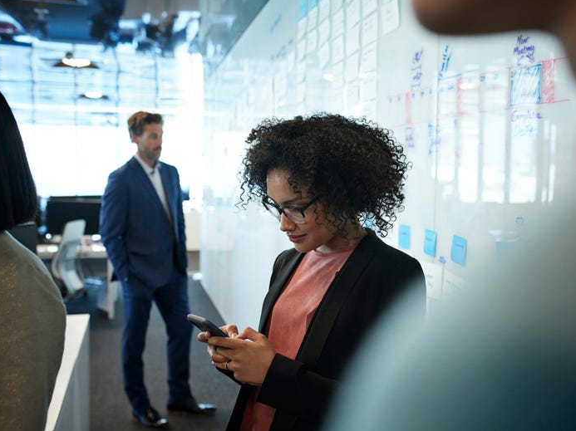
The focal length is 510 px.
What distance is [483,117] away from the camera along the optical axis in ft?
4.01

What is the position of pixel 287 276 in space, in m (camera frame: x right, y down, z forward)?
(0.00, 0.15, 1.27)

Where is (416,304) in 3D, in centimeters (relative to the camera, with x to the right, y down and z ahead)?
(26, 18, 104)

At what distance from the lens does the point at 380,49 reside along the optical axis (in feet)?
5.75

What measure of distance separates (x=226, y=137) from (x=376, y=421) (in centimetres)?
456

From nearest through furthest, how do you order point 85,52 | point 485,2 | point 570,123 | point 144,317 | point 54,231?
point 485,2 → point 570,123 → point 144,317 → point 54,231 → point 85,52

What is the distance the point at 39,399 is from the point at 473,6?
1.02 metres

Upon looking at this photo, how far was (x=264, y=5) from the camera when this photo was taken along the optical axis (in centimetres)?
331

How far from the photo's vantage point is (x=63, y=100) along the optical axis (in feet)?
36.1

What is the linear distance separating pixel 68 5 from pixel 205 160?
3291mm

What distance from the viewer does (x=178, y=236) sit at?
2993 millimetres

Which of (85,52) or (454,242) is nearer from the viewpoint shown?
(454,242)

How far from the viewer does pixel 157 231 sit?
289 centimetres

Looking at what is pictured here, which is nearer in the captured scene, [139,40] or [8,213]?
[8,213]

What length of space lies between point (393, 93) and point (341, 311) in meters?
0.92

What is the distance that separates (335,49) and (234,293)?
2623 millimetres

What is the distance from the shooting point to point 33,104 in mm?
10936

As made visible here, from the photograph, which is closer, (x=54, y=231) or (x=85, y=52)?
(x=54, y=231)

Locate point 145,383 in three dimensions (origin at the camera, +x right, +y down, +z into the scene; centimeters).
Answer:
(-97, 114, 346)

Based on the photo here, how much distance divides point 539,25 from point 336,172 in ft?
2.76

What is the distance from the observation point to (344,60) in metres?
2.06

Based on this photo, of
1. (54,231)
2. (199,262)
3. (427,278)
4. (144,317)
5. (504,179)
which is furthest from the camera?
(199,262)

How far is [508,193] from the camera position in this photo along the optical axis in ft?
3.73
